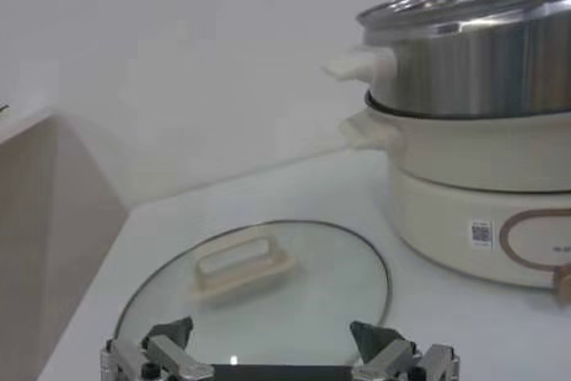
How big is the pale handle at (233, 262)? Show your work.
Physical span ~ 8.9 cm
Edge pixels: (194, 277), (279, 246)
Span in pixels = sqrt((279 - 194)**2 + (277 - 246)**2) = 90 px
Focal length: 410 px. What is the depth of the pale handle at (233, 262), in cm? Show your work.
Depth = focal length * physical span / span in pixels = 410 * 8.9 / 90 = 40.5 cm
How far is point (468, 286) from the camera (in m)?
0.348
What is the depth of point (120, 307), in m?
0.467
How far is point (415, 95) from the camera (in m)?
0.301
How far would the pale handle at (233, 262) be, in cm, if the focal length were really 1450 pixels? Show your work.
Depth = focal length * physical span / span in pixels = 1450 * 8.9 / 90 = 143.4 cm
